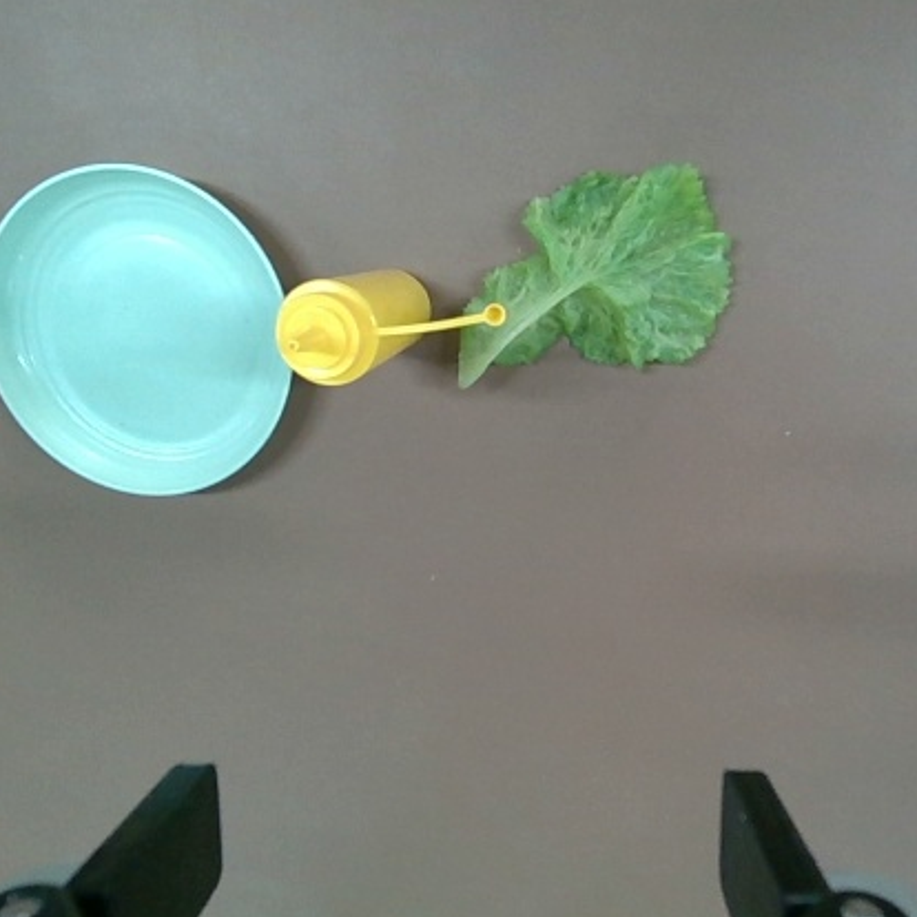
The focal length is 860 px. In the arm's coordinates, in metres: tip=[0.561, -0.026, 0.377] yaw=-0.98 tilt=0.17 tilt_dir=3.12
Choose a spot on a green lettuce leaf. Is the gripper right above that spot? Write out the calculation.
Green lettuce leaf: pixel (625, 280)
Where the gripper would land: (570, 421)
Gap right in the picture ~ 0.032 m
Gap up in the picture ~ 0.086 m
Picture right, in the arm's axes = (cos(yaw), sin(yaw)) = (cos(-0.98), sin(-0.98)) = (0.557, -0.830)
Picture up, in the arm's axes = (-sin(yaw), cos(yaw)) = (0.830, 0.557)
Move = gap right * picture right + gap up * picture up = 0.032 * (0.557, -0.830) + 0.086 * (0.830, 0.557) = (0.089, 0.021) m
Target = tip + move = (0.561, -0.026) + (0.089, 0.021) = (0.650, -0.005) m
Length of the move = sqrt(0.089**2 + 0.021**2) = 0.091 m
Lined up (within 0.02 m)? 0.091 >= 0.02, so no
